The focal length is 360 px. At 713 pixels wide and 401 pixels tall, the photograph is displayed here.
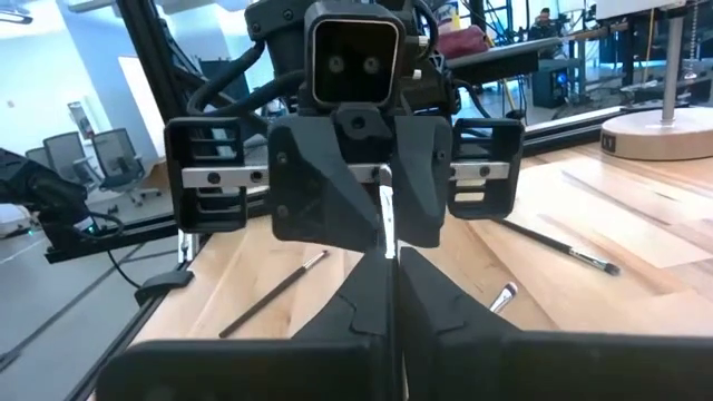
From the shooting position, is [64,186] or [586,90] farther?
[586,90]

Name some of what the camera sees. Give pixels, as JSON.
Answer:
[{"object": "thin brush", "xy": [383, 217]}]

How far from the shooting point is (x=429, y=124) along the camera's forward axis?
0.576 ft

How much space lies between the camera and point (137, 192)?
156.20 inches

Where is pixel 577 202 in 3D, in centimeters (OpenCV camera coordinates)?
(23.4, 0.0, 37.5)

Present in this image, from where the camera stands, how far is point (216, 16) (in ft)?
14.502

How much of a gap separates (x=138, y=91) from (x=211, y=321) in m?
4.815

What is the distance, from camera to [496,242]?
338 millimetres

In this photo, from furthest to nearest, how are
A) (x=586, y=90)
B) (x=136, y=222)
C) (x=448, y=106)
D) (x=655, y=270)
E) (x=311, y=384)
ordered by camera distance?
(x=586, y=90) > (x=136, y=222) > (x=448, y=106) > (x=655, y=270) > (x=311, y=384)

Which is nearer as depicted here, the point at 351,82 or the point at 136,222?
the point at 351,82

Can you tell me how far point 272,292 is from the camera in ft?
1.098

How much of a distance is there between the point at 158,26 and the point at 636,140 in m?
0.614

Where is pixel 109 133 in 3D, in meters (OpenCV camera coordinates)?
(-2.581, -0.728, 3.812)

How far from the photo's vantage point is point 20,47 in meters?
3.634

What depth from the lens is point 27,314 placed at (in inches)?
84.90

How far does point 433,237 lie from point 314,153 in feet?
0.201

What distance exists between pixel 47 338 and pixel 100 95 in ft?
10.065

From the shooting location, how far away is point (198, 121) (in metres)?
0.179
